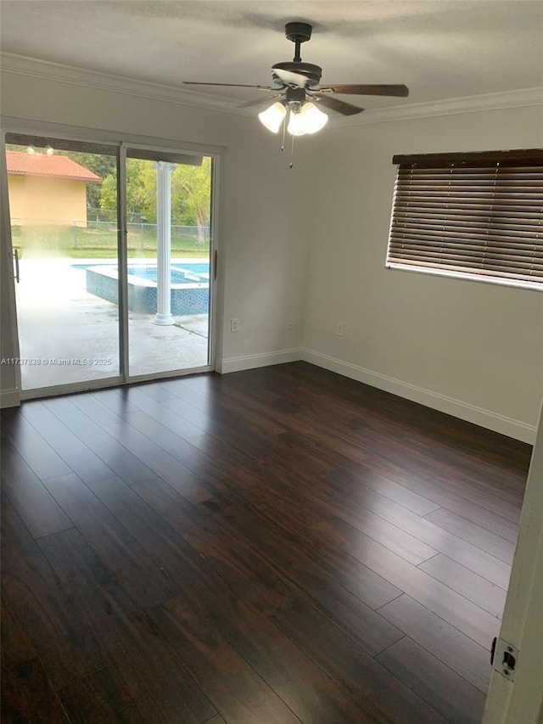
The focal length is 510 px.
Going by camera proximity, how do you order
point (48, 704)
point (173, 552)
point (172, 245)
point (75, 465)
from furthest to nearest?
point (172, 245)
point (75, 465)
point (173, 552)
point (48, 704)

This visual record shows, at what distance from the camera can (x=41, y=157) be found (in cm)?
380

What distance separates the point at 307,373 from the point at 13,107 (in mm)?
3330

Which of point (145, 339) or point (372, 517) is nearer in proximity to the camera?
point (372, 517)

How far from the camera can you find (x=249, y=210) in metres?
4.87

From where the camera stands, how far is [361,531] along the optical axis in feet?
8.75

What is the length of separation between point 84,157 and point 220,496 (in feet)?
9.29

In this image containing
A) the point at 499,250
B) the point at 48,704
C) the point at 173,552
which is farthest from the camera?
the point at 499,250

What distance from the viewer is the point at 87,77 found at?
3699 mm

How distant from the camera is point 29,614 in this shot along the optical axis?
2006mm

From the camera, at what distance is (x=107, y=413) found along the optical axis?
3.94m

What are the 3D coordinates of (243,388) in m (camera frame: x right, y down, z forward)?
(-0.25, 0.24, 4.73)

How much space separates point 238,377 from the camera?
16.5 ft

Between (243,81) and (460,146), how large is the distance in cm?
172

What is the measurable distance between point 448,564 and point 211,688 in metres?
1.27

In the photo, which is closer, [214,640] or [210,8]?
[214,640]

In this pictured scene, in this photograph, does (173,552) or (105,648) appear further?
(173,552)

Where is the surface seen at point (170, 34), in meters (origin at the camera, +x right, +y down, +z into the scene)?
(-0.54, -1.75, 2.75)

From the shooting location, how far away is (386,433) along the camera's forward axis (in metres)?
3.93

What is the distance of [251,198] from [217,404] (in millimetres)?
1999

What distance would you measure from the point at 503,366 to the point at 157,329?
9.75ft

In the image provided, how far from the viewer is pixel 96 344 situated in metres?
4.43

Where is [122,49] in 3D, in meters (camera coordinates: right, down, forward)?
(-0.89, -1.88, 3.09)
